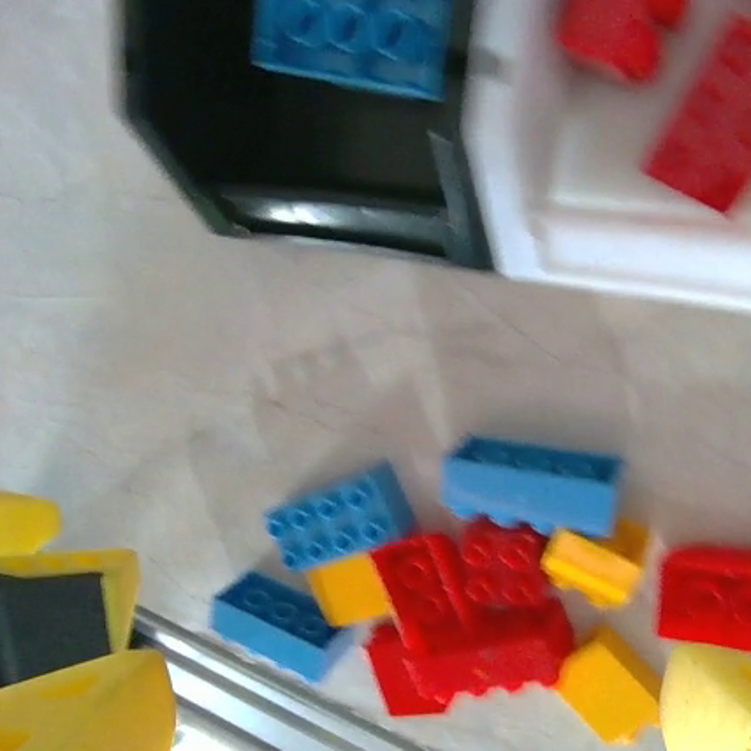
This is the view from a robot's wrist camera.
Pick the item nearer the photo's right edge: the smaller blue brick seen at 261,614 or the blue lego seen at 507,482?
the blue lego
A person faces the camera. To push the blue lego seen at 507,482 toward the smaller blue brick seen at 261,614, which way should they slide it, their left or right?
right
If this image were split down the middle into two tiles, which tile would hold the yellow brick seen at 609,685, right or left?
right
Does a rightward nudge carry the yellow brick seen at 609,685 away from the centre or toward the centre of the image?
away from the centre
